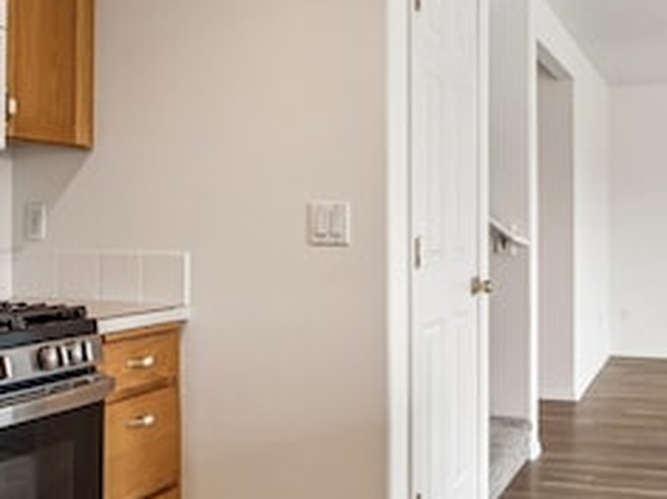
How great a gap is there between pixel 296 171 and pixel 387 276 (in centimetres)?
39

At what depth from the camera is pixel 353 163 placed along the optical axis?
94.4 inches

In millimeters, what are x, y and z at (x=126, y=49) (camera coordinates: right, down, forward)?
(-598, -585, 2686)

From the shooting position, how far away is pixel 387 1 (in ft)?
7.72

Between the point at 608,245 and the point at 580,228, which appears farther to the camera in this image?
the point at 608,245

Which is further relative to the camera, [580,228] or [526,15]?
[580,228]

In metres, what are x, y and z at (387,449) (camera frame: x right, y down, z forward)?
(0.15, 0.53, 2.37)

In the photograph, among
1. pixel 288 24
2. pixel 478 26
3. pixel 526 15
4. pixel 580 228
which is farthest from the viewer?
pixel 580 228

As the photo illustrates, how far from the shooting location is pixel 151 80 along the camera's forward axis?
2655mm

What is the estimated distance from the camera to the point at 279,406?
2.50 metres

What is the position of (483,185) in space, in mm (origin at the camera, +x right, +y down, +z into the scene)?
(558, -233, 3265)

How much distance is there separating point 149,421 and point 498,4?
2.78m

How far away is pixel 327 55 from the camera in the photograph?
7.95ft

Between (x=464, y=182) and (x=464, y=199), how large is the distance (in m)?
0.06

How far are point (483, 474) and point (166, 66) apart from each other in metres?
1.83

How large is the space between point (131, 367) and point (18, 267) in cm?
70

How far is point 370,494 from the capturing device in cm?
239

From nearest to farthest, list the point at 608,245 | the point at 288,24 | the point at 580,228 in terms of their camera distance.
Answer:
the point at 288,24
the point at 580,228
the point at 608,245

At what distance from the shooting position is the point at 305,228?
2459 mm

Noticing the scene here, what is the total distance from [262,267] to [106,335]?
461 millimetres

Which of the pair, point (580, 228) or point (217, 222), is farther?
point (580, 228)

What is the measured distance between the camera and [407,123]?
2.48 meters

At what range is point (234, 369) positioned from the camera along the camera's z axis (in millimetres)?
2547
